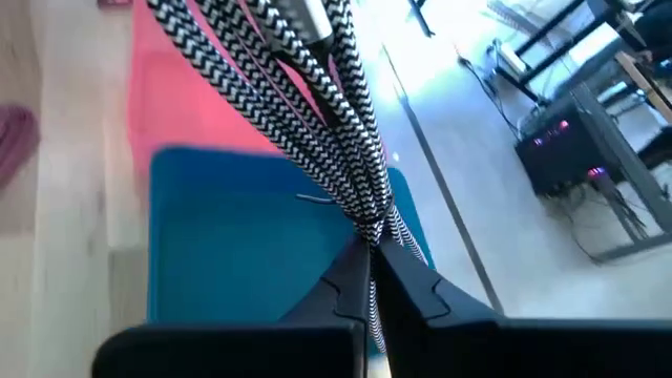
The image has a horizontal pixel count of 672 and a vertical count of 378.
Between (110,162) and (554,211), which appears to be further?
(554,211)

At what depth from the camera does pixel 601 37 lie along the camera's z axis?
8.734 ft

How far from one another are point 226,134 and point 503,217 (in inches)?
83.69

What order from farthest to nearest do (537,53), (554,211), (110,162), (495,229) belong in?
(537,53) → (554,211) → (495,229) → (110,162)

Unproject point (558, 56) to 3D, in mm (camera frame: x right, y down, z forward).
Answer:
(1786, -1110, 2807)

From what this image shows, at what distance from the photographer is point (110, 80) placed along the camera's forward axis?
1.115ft

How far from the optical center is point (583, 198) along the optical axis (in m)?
2.517

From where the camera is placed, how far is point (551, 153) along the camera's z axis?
2363 millimetres

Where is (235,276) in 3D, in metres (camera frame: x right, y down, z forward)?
(-0.096, 0.078, 0.306)

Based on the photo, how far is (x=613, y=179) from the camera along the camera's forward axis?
218.7 centimetres

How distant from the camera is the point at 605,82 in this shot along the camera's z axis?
8.295 ft

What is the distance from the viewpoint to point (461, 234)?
189.8 centimetres

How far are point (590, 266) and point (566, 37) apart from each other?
205.8cm

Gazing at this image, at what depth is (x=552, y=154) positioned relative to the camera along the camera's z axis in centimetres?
235.6

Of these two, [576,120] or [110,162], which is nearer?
[110,162]

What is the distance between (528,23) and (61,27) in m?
4.408

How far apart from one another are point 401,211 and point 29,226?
0.327m

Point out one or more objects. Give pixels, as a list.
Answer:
- black-and-white braided USB cable (316, 95)
